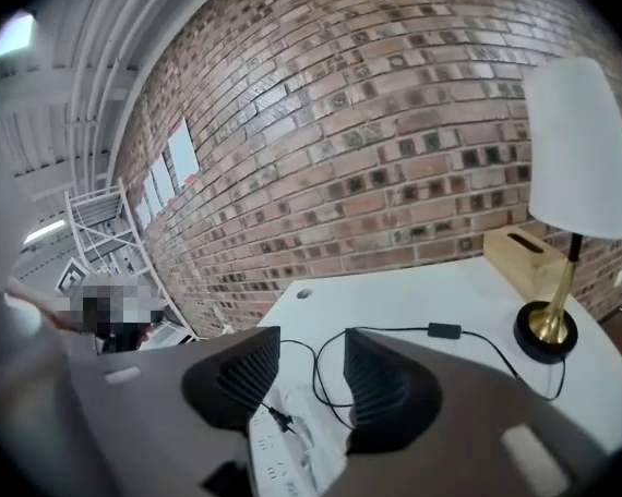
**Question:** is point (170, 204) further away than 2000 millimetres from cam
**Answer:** nope

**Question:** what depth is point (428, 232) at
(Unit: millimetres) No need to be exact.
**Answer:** 412 millimetres

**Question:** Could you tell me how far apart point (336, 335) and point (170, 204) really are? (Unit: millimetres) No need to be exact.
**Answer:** 1125 millimetres

